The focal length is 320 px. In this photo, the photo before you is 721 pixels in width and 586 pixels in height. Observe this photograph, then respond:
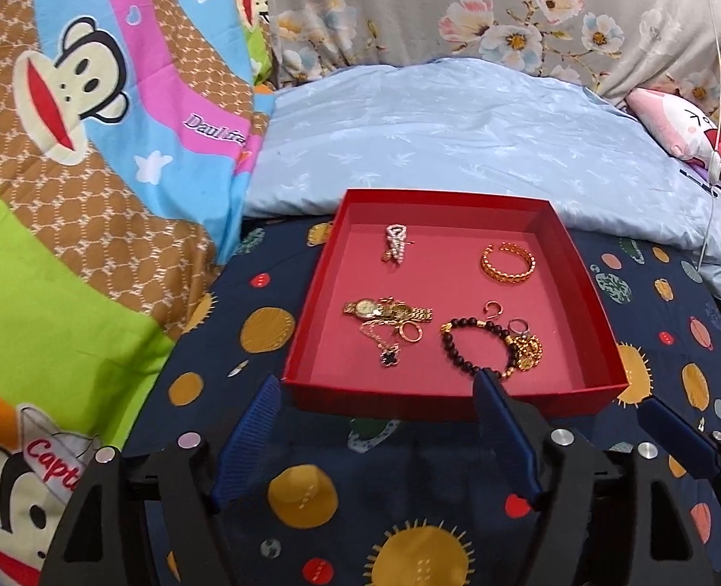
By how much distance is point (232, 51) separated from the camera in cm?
49.3

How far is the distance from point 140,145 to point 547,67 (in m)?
1.163

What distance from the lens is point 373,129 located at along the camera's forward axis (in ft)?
1.653

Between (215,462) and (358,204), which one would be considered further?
(358,204)

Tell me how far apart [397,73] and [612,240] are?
2.633ft

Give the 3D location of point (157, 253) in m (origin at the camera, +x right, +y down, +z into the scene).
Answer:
(-0.228, -0.043, 0.308)

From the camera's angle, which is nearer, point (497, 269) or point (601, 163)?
point (497, 269)

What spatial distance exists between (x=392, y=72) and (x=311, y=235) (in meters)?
0.772

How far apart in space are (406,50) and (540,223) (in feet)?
2.858

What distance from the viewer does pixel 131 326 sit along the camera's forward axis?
245 millimetres

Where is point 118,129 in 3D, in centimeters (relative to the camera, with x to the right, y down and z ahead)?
(-32.2, -21.0, 29.4)

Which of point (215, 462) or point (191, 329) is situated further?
point (191, 329)

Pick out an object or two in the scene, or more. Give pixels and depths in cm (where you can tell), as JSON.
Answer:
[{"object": "colourful monkey-print blanket", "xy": [75, 155]}, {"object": "gold bangle", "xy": [508, 262]}, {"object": "red tray", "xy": [426, 397], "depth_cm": 18.4}, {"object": "dark bead bracelet", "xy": [471, 344]}, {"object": "gold watch", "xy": [386, 310], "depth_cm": 28.5}, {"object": "pink plush", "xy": [677, 124]}]

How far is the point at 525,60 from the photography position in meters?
0.762

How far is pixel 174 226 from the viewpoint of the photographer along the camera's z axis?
0.343m

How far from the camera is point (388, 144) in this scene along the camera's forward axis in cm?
46.0

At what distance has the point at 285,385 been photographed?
197 millimetres

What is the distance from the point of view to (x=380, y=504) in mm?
179
